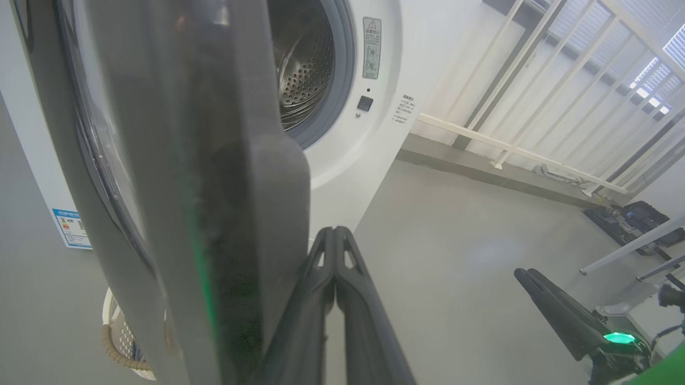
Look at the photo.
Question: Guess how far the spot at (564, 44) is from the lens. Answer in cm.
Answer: 123 centimetres

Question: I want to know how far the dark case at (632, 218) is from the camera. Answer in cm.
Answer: 183 centimetres

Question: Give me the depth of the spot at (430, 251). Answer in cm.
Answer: 94 centimetres

